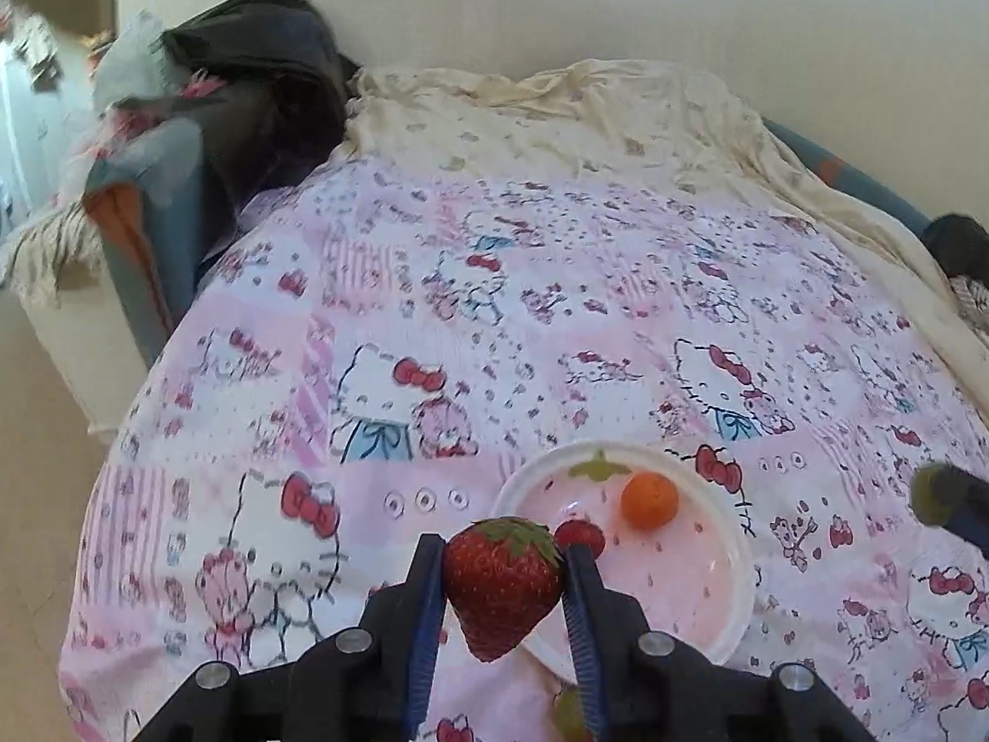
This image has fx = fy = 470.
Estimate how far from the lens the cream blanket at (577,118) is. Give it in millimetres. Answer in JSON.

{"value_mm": 1113}

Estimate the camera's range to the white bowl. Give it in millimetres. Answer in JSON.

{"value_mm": 324}

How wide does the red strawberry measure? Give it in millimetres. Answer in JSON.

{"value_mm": 28}

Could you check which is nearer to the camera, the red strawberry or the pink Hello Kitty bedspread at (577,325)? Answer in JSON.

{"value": "red strawberry"}

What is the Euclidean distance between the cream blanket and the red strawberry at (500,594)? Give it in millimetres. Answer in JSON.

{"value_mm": 1387}

